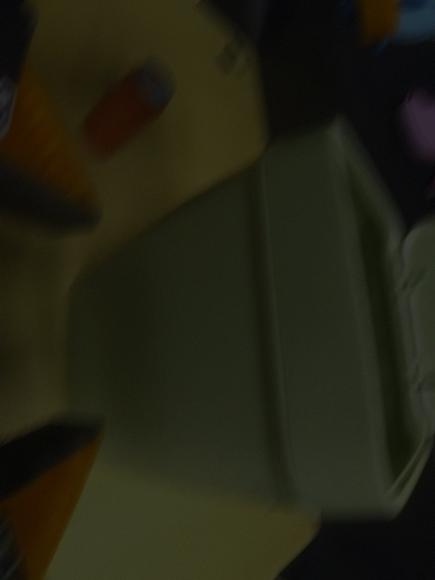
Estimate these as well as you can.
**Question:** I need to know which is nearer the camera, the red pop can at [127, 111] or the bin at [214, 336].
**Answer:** the bin

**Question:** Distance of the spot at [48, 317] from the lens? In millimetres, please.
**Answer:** 316 mm

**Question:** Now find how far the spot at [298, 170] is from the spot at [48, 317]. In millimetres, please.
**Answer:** 274 mm

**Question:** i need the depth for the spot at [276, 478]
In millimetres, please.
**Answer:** 150 mm

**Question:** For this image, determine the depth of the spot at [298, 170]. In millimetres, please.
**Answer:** 172 mm

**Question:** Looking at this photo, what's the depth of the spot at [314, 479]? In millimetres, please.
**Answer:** 136 mm

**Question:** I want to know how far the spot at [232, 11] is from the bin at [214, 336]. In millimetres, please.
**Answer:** 982 mm

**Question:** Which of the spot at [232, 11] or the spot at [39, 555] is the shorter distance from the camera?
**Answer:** the spot at [39, 555]

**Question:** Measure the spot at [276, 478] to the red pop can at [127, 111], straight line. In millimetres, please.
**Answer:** 355 mm

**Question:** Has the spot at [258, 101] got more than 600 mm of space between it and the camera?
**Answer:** yes

